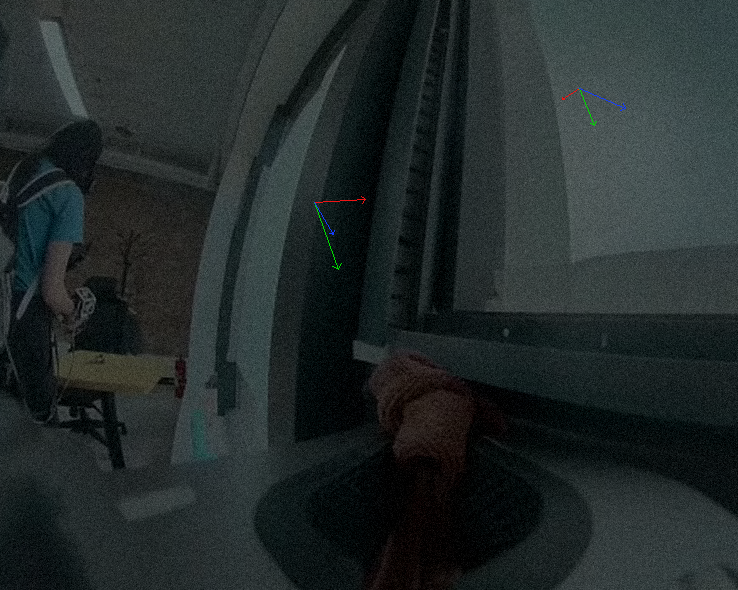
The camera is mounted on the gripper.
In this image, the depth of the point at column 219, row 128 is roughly ninety inches.
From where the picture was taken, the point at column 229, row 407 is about sixty-three inches away.
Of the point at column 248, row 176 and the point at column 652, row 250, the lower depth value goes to the point at column 652, row 250.
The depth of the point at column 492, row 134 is six inches.
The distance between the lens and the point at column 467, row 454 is three inches.
